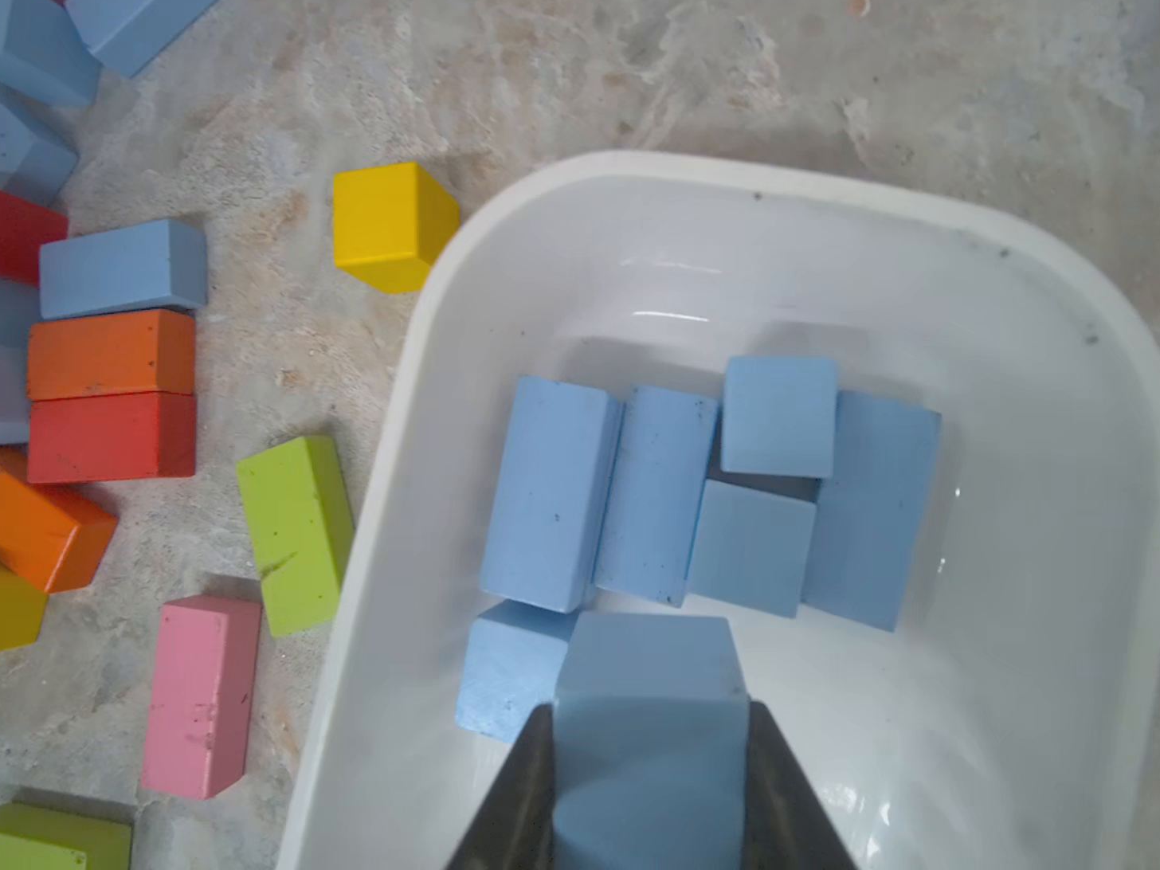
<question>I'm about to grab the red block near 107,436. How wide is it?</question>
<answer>1.2 inches.</answer>
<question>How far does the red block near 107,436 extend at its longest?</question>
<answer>2.5 inches.</answer>
